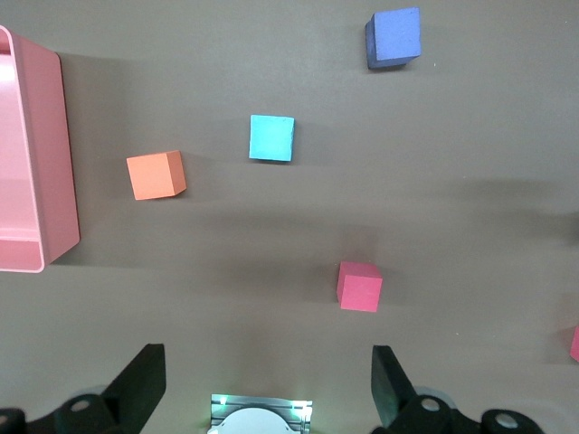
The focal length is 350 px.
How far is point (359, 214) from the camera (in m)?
0.58
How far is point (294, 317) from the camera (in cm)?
62.7
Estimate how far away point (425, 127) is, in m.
0.54
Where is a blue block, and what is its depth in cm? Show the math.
Location: (272, 131)
Opposite edges: (269, 159), (273, 116)
Span in the image = √((273 − 269)² + (159 − 116)²) = 43 px
Real span ≈ 5.9 cm
Depth = focal length × real span / span in the image = 350 × 5.9 / 43 = 48.0 cm
